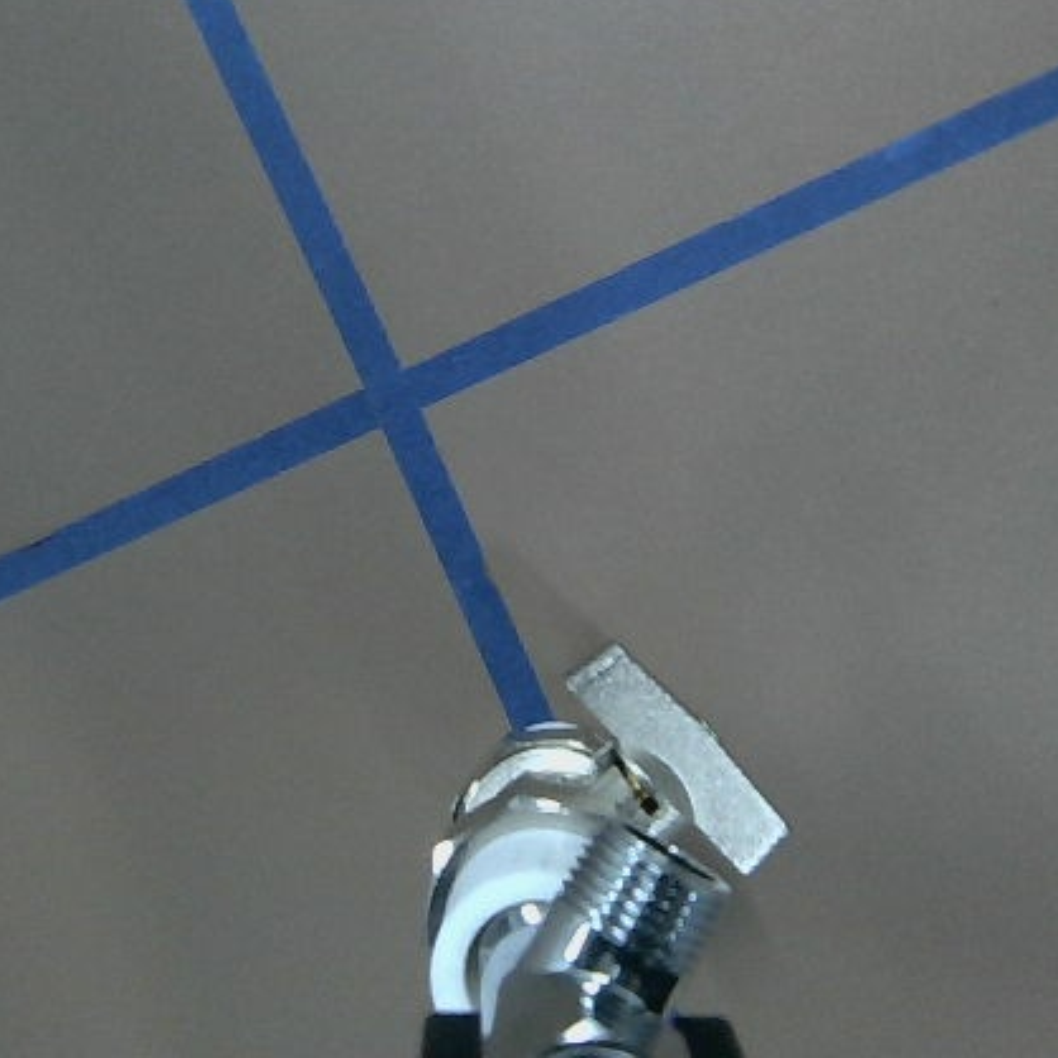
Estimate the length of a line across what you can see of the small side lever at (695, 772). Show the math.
Actual size: about 4.8 cm
Endpoints: (588, 663), (771, 849)
Size in pixels = sqrt((771 - 588)^2 + (849 - 663)^2) = 261 px
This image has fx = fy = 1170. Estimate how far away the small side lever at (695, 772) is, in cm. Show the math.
Distance = focal length * actual size / size in pixels = 1170 * 4.8 / 261 = 21.5 cm
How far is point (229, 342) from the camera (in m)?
0.281
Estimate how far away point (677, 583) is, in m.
0.267
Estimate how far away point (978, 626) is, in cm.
25.9
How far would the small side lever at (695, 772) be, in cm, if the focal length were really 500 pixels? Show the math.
Distance = focal length * actual size / size in pixels = 500 * 4.8 / 261 = 9.2 cm
